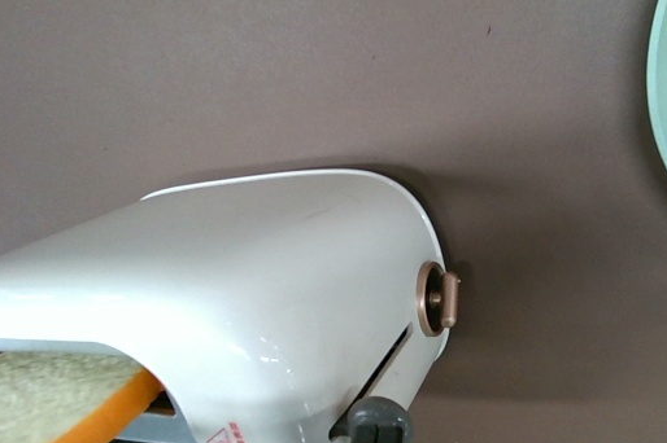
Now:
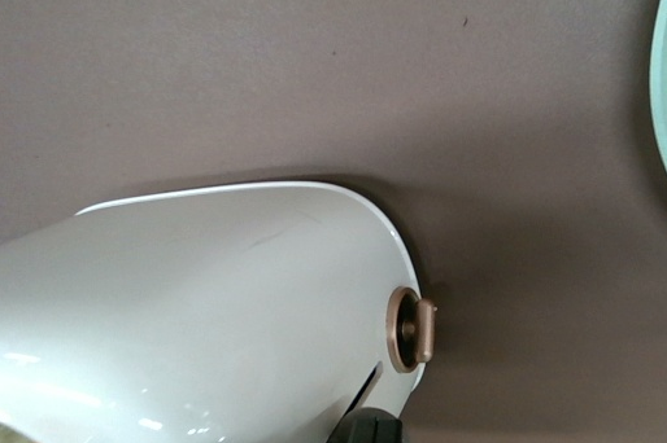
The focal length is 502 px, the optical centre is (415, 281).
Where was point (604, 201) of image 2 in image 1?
[609, 187]
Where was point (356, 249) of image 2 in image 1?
[391, 226]
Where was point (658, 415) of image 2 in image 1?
[659, 383]
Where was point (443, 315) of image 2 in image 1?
[465, 289]
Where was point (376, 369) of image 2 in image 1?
[407, 329]
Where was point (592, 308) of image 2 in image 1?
[599, 284]
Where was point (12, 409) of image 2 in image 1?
[129, 339]
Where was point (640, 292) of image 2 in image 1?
[642, 269]
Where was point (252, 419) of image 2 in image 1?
[312, 353]
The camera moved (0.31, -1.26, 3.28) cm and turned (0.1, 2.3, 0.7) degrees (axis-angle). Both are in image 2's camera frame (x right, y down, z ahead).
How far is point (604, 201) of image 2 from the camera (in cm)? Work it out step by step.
In image 1: (609, 187)
Lens distortion: small
Without the rotation = (609, 187) rotated by (-0.1, -2.3, -0.7) degrees = (585, 187)
Parallax in x = 585 - 604 = -19 px
Pixels from centre = 585 - 415 = 170 px
Depth = (focal length × move right - pixels from centre × move ahead) / parallax = (502 × 0.31 - 170 × 3.28) / (-19) = (155.62 - 557.6) / (-19) = -401.98 / (-19) = 21.2 cm
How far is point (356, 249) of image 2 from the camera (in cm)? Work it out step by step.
In image 1: (391, 226)
Lens distortion: small
Without the rotation = (391, 226) rotated by (-0.1, -2.3, -0.7) degrees = (370, 227)
Parallax in y = 227 - 249 = -22 px
Pixels from centre = 227 - 281 = -54 px
Depth = (focal length × move down - pixels from centre × move ahead) / parallax = (502 × (-1.26) - (-54) × 3.28) / (-22) = (-632.52 - (-177.12)) / (-22) = -455.4 / (-22) = 20.7 cm
